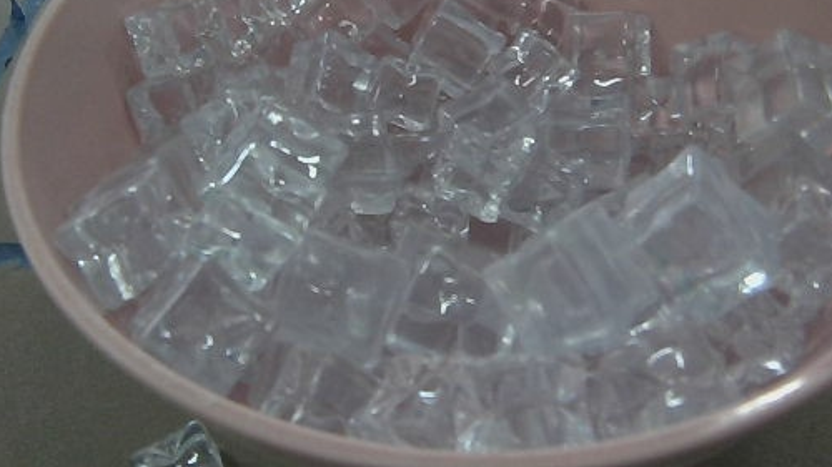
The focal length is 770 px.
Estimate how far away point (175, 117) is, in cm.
20.4
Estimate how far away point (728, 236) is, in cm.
14.8
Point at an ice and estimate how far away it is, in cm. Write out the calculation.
Pixel: (341, 288)
Edge pixels: (280, 279), (390, 314)
Size in pixels = √((390 - 280)² + (314 - 279)²) = 115 px
Real size ≈ 2.3 cm
Depth = focal length · real size / size in pixels = 770 · 2.3 / 115 = 15.4 cm
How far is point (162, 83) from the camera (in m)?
0.205
